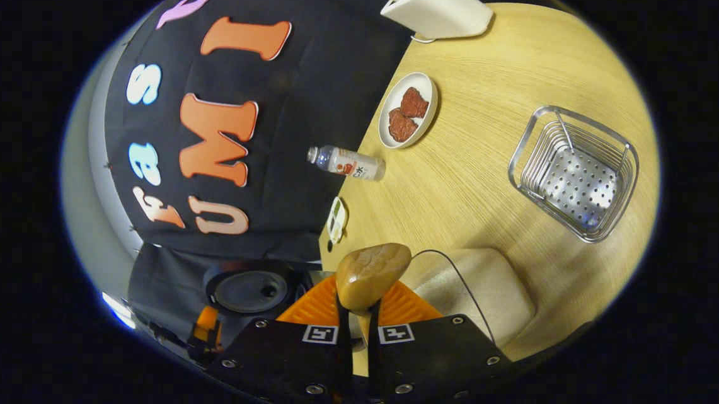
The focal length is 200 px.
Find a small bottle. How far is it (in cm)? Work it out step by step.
Position in the image: (348, 163)
Opposite edges: (307, 152), (383, 173)
Size in pixels = √((383 − 307)² + (173 − 152)²) = 79 px
Real size ≈ 19.6 cm
Distance from the camera = focal length × real size / size in pixels = 200 × 19.6 / 79 = 49.6 cm
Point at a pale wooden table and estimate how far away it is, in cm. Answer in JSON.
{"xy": [475, 157], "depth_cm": 27.0}
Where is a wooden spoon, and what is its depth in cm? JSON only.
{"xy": [373, 274], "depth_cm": 8.5}
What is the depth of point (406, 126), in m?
0.448
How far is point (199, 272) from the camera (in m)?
0.799
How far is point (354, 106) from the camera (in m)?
0.650
